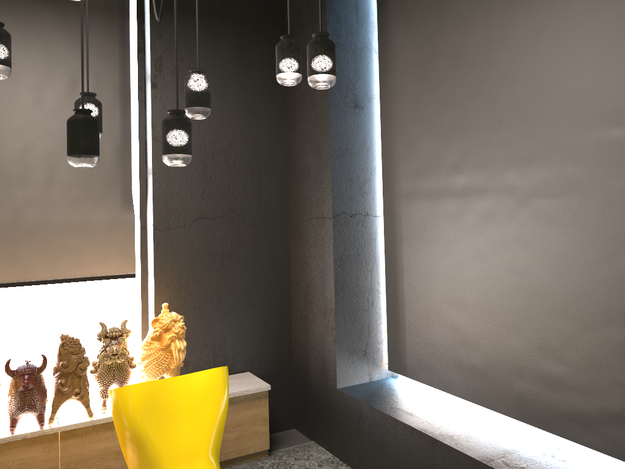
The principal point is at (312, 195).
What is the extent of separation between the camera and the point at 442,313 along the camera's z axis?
3506mm

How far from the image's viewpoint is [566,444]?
2.83 m

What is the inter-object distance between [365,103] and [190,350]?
2.25 metres

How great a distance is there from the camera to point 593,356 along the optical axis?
260 cm

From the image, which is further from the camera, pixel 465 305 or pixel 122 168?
pixel 122 168

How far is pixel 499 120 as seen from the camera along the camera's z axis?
3.09 m

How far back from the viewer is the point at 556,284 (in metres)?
2.77

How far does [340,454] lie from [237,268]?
153 cm

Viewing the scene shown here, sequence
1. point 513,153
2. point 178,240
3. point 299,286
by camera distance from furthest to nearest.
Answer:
point 299,286
point 178,240
point 513,153

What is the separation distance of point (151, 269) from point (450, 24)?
268 centimetres

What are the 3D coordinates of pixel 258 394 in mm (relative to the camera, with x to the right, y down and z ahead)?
(-384, 1417, 3838)

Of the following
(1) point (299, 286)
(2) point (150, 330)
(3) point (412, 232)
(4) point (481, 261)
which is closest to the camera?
(4) point (481, 261)

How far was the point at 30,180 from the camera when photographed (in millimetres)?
3741

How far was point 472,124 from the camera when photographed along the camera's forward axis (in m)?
3.27

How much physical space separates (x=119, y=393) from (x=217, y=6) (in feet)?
9.54

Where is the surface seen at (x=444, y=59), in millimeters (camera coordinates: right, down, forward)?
(850, -873, 3472)

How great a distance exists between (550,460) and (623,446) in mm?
348

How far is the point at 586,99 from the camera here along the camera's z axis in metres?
2.62

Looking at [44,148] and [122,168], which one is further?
[122,168]

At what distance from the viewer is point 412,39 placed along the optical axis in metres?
3.75

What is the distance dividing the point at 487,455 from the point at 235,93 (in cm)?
302

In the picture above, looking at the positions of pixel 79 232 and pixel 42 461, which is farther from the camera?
pixel 79 232

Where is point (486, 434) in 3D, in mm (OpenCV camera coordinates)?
(961, 1318, 2977)
